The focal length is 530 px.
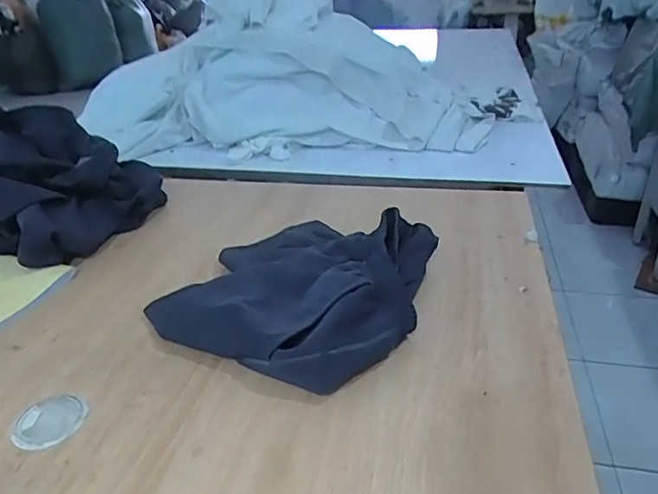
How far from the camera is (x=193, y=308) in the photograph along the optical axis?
0.60 metres

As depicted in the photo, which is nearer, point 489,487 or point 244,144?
point 489,487

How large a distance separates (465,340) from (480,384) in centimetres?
6.8

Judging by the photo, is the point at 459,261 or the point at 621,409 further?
the point at 621,409

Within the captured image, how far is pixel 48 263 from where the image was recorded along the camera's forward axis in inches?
29.00

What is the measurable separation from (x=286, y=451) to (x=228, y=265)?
314 millimetres

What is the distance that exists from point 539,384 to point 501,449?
3.65 inches

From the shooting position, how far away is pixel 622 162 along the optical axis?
2.18 m

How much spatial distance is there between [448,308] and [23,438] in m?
0.46

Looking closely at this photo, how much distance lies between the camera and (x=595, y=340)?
1.72 m

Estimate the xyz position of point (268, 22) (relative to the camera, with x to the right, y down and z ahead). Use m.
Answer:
(-0.139, -0.519, 1.231)

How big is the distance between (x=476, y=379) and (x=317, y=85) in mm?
830

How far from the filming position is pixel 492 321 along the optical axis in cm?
61.7

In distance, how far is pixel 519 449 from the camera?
461 mm

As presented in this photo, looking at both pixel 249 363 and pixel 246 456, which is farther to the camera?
pixel 249 363

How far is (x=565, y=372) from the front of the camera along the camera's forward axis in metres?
0.54

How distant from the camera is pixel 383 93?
1.22 m

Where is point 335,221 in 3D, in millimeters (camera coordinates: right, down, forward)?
(13, -49, 1025)

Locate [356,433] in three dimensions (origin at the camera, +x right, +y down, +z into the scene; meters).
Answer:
(0.025, 0.170, 0.484)

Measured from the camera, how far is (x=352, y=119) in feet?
3.85

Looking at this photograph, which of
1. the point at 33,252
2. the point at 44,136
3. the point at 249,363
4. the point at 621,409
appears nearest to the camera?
the point at 249,363

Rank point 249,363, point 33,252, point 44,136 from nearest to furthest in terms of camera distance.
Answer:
point 249,363 → point 33,252 → point 44,136

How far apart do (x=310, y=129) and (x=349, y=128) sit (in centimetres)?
8.6
